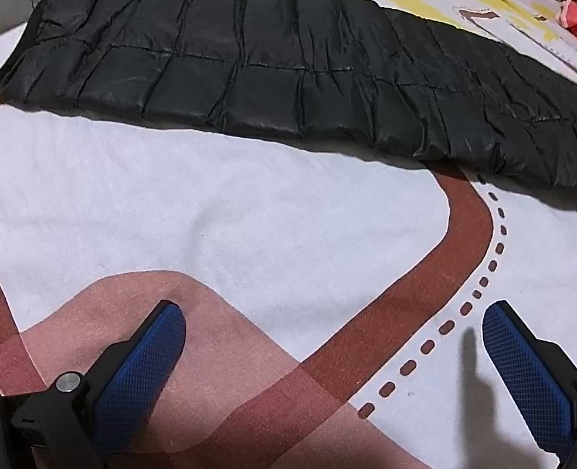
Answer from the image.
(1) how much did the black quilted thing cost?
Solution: i can't tell its price from a photo.
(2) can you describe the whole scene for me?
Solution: two dark gripper fingers with blue inner pads reach in from the lower corners over a white cloth printed with reddish-brown bands, a pinkish shape and a dashed line. a black, puffy quilted item stretches across the top. behind it there's a bit of yellow patterned fabric and something red in the top right corner.
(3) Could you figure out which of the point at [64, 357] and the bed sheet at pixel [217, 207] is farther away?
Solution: the bed sheet at pixel [217, 207]
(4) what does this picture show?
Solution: a close view of white fabric with a brown and pinkish curvy print, with a black quilted item lying across the top and two gripper fingers at the bottom.
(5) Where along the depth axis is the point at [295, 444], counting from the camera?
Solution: approximately 3.6 inches
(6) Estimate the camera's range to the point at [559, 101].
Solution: approximately 7.5 inches
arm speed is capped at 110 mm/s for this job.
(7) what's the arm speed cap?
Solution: it's 110 mm/s.
